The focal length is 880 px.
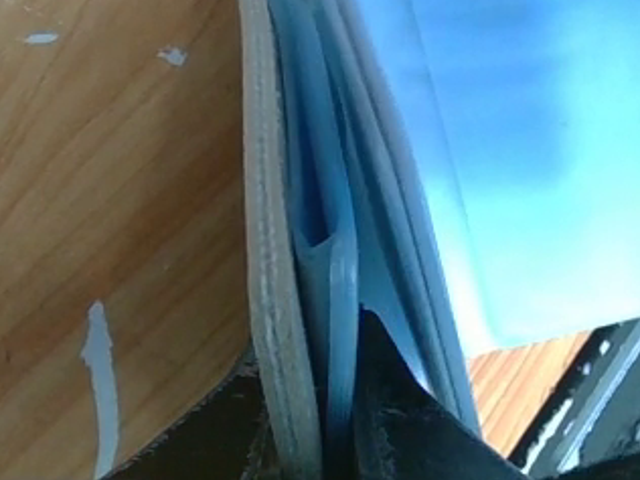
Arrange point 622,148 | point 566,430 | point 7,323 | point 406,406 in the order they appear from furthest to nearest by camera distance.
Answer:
1. point 566,430
2. point 622,148
3. point 7,323
4. point 406,406

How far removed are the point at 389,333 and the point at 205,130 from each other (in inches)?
1.68

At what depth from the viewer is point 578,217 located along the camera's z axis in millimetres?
160

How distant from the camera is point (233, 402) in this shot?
101 millimetres

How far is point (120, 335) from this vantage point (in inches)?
5.34

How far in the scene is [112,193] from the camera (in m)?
0.129

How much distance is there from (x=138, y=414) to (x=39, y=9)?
65mm

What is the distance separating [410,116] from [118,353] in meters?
0.061

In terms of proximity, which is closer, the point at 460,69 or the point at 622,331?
the point at 460,69

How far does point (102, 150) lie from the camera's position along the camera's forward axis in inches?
4.97

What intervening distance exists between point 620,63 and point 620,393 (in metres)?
0.157

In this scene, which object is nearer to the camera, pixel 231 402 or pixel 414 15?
pixel 231 402

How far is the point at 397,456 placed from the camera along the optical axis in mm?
86

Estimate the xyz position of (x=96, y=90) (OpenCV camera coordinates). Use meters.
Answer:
(-0.031, -0.021, 0.123)

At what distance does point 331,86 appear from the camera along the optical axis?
13.0cm

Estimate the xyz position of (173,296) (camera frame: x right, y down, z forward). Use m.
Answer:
(-0.023, 0.009, 0.141)

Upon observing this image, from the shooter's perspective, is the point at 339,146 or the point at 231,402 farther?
the point at 339,146

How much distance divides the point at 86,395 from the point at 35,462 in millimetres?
12

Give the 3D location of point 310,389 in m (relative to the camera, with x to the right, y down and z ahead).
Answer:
(-0.001, 0.017, 0.100)

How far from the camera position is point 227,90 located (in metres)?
0.139

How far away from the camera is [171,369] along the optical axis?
14.4 cm

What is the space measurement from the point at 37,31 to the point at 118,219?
3.0cm

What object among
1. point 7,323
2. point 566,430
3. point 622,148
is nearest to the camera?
point 7,323
